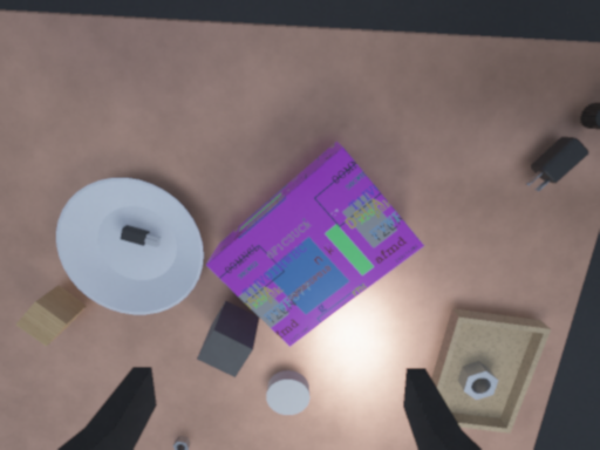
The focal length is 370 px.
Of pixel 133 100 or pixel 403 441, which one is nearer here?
pixel 133 100

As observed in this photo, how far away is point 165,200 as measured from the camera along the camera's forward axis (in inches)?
16.11

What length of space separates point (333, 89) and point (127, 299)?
1.115 feet

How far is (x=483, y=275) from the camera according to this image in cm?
45.4

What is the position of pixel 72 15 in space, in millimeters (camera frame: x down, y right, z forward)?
(-209, -227, 372)

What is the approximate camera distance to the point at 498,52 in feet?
1.247

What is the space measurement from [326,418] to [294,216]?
0.321 metres

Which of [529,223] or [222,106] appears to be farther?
[529,223]

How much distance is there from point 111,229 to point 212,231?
0.381 ft

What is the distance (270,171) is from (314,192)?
0.082 meters

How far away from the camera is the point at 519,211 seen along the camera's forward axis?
42.9 centimetres

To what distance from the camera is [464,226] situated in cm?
43.5

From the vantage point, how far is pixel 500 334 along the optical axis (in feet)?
1.556

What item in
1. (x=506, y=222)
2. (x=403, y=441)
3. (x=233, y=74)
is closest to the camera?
(x=233, y=74)

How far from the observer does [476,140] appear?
40.6 centimetres

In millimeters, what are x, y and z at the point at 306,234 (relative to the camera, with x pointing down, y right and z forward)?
(10, 6, 370)

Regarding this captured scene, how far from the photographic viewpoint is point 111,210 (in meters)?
0.426
